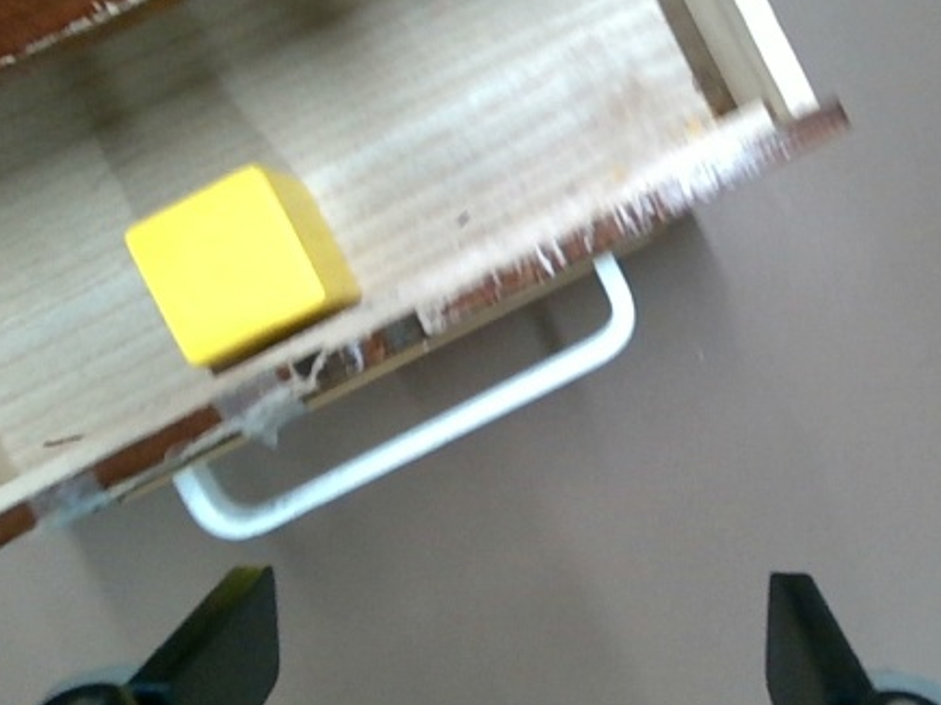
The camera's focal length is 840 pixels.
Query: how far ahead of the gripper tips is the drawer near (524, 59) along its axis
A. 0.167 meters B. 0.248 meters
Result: A
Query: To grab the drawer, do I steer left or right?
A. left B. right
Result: A
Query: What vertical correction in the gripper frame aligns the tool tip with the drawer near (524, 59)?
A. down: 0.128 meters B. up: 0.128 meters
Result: B
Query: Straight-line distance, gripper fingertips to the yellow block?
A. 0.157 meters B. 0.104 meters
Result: A
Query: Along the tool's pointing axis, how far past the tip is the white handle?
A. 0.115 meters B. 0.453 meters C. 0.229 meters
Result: A
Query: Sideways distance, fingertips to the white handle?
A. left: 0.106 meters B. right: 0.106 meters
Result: A
